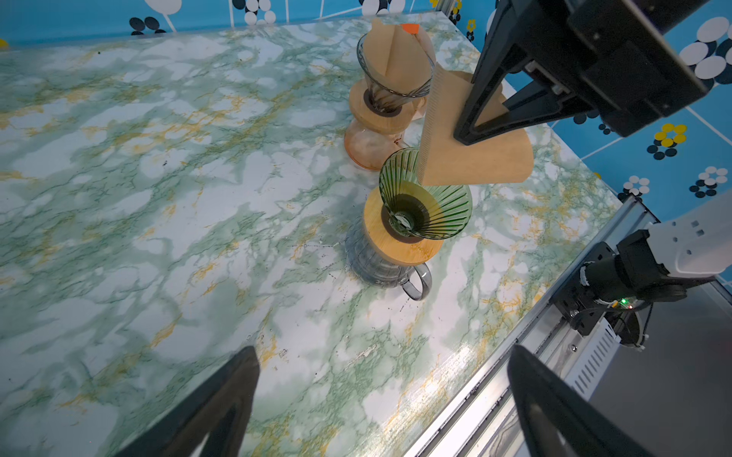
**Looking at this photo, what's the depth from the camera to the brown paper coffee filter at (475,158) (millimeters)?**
It's roughly 209 millimeters from the lens.

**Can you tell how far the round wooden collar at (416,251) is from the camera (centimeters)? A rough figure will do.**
28 centimeters from the camera.

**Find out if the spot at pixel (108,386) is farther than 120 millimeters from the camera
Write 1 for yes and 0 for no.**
1

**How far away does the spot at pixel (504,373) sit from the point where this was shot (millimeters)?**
Maybe 356 millimeters.

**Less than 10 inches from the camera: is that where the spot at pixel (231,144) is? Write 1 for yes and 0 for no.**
0

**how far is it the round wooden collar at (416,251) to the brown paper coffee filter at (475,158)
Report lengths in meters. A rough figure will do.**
Estimated: 0.11 meters.

